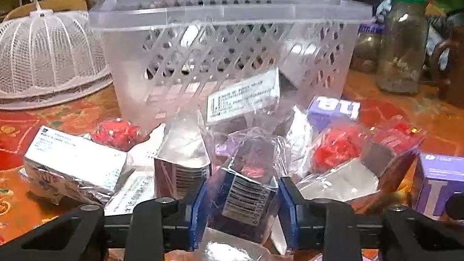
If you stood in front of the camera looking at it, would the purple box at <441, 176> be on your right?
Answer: no
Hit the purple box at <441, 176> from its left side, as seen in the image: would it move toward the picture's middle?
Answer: no
